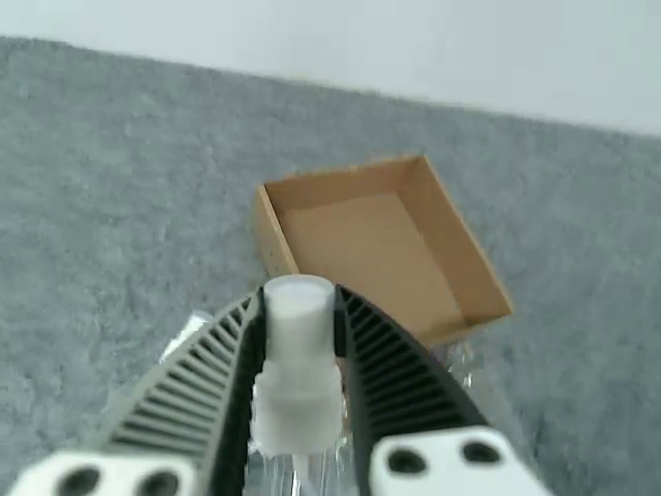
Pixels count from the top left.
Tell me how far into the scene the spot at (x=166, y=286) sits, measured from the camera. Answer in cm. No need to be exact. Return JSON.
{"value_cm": 34}
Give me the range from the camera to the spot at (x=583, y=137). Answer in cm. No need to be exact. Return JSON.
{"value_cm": 64}
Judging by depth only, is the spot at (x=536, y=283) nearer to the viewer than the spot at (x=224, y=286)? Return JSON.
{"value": false}
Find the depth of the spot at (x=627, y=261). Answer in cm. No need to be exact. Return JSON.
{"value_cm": 53}
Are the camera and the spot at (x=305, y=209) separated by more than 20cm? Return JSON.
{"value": true}
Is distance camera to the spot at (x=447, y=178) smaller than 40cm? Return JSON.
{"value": false}
